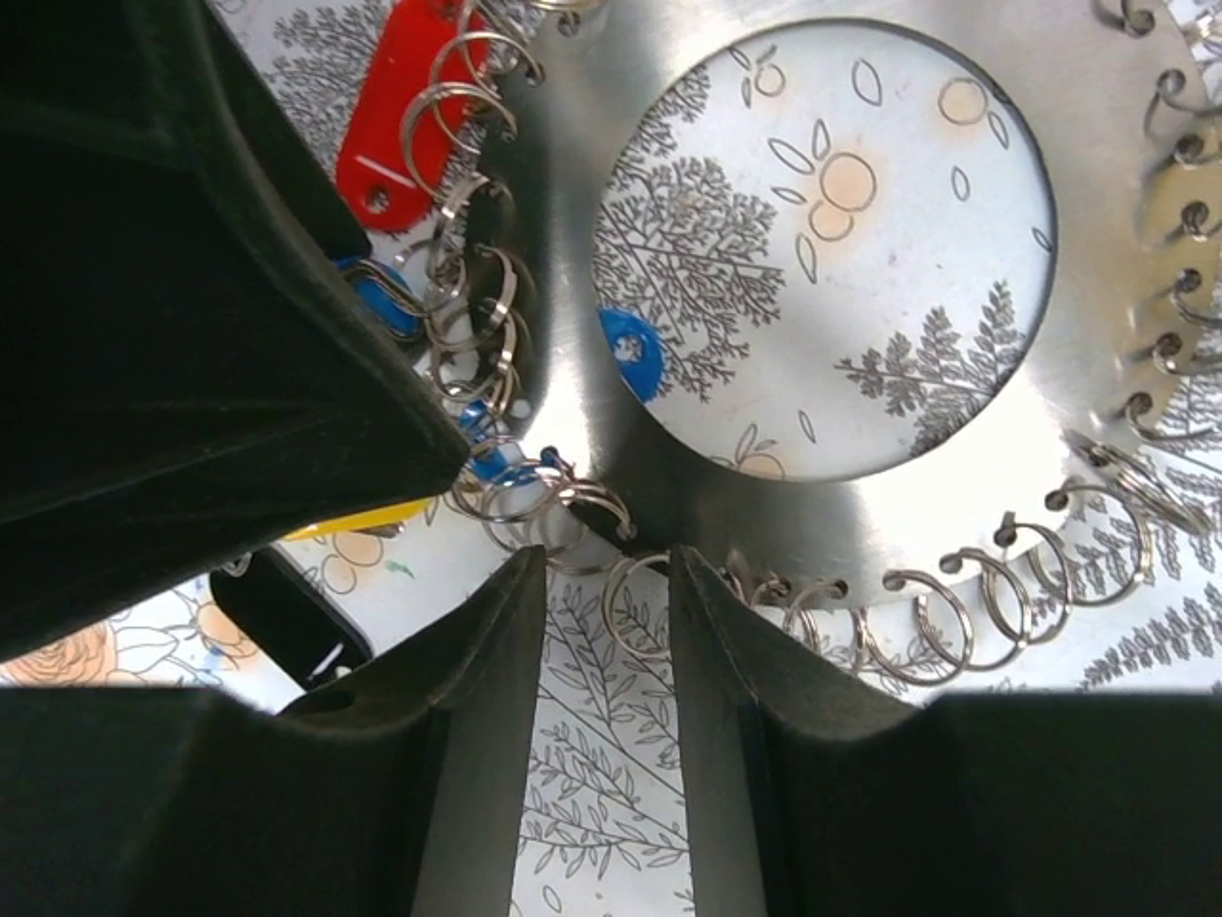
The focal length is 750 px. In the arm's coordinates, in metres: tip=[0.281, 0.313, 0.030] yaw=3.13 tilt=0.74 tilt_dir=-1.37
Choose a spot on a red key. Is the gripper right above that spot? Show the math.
Red key: pixel (375, 182)
Going straight down, the gripper lands at: (617, 546)
Gap right in the image ≈ -0.051 m
Gap up in the image ≈ 0.076 m
Image right, in the arm's axes = (cos(yaw), sin(yaw)) = (cos(3.13), sin(3.13)) = (-1.000, 0.012)
Image up, in the arm's axes = (-sin(yaw), cos(yaw)) = (-0.012, -1.000)
Move = gap right · image right + gap up · image up = -0.051 · (-1.000, 0.012) + 0.076 · (-0.012, -1.000) = (0.050, -0.077) m
Goal = tip + move = (0.281, 0.313) + (0.050, -0.077) = (0.331, 0.236) m
Length of the move = √(0.050² + (-0.077)²) = 0.092 m
Lined up (within 0.02 m)? 0.092 ≥ 0.02, so no
